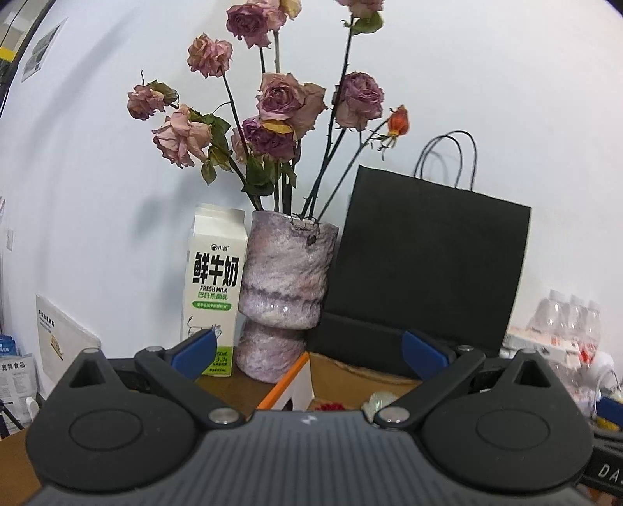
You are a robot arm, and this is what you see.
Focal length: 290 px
- Along the viewing direction, how far away is the spot at pixel <343, 459>? Tell me briefly.
- That's 4.6 centimetres.
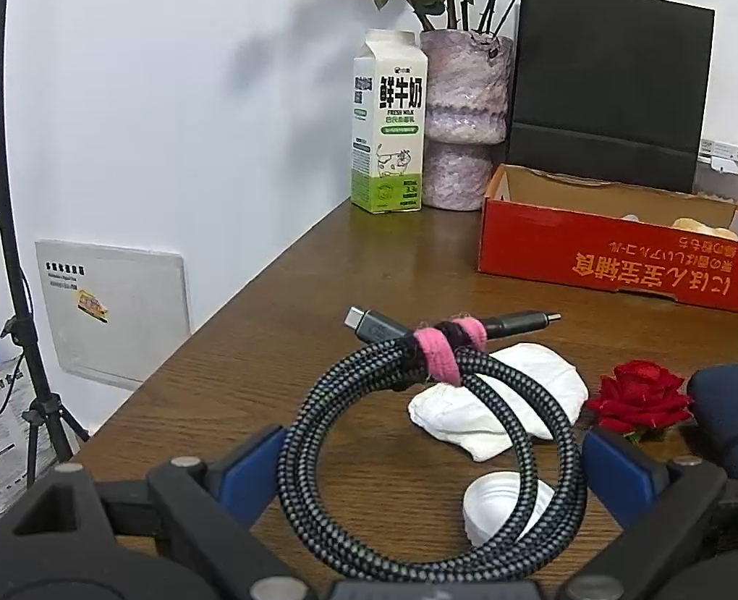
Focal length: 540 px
- Along the viewing direction, how far away is the spot at pixel <597, 306>? Tell me briefly.
- That's 43.2 centimetres.
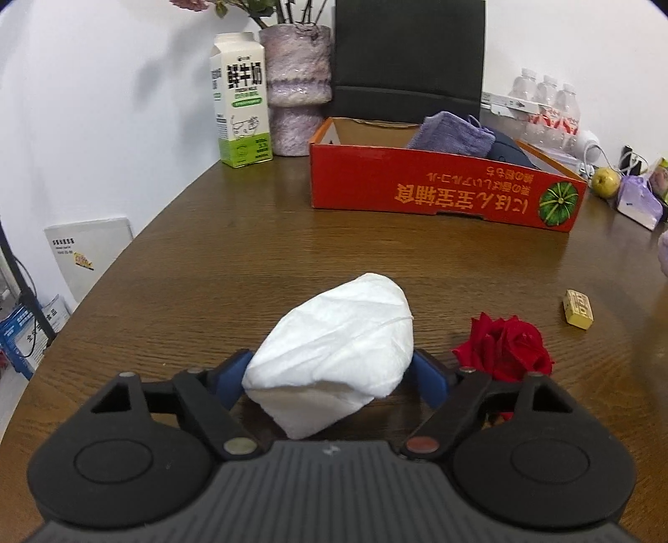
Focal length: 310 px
- Along the viewing direction, how far away is the spot at pixel <260, 124>? Tell me briefly.
- That's 45.5 centimetres.
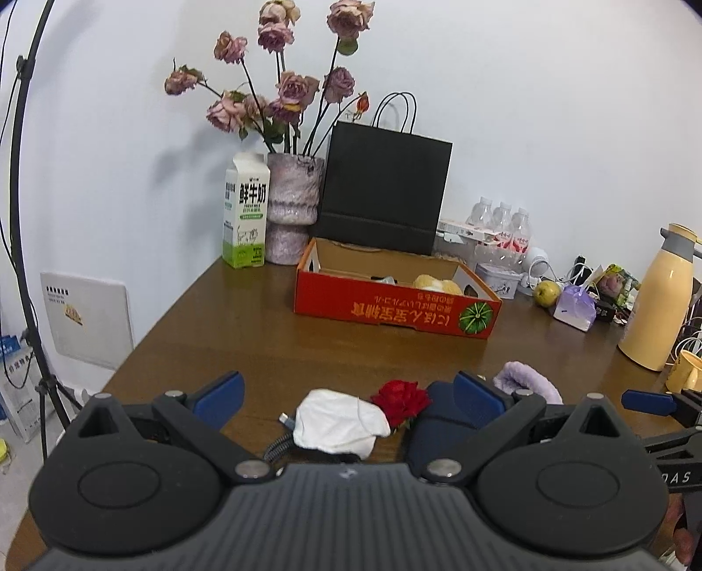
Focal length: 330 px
- Along the viewing direction, how far away is the spot at pixel <427, 124>? Tell me briefly.
- That's 71.5 centimetres.
